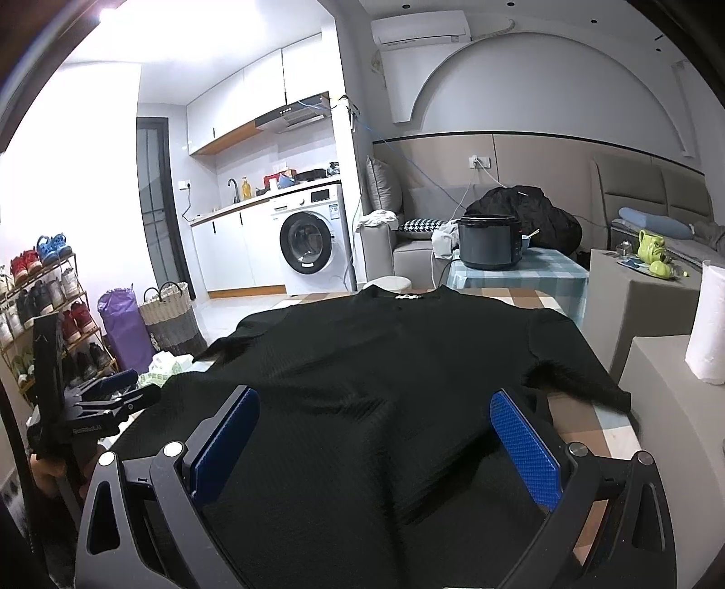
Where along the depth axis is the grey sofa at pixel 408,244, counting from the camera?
Approx. 199 centimetres
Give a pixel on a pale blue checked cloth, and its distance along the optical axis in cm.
544,267, 104 centimetres
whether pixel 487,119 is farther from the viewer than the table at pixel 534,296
Yes
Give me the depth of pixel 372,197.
Approx. 225 centimetres
